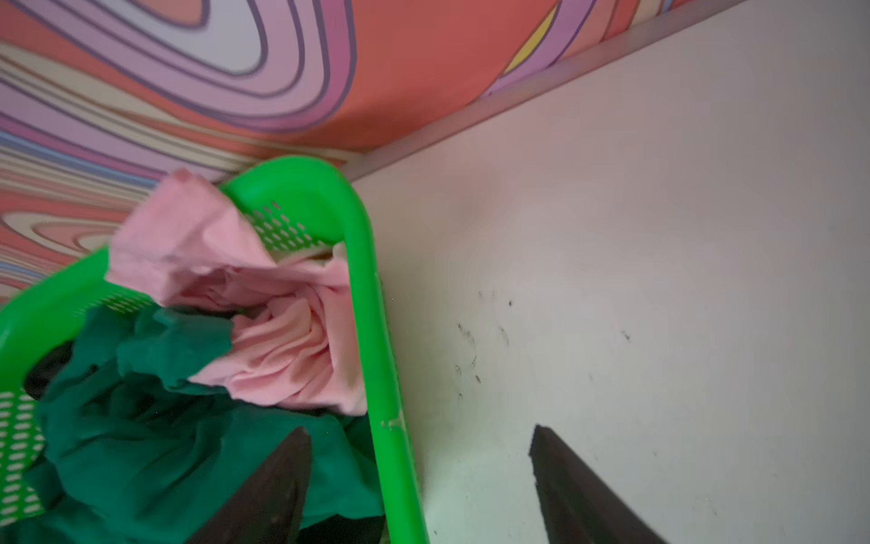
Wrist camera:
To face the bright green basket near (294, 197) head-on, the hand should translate three inches to the left and two inches up.
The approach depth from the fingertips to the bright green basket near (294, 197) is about five inches.
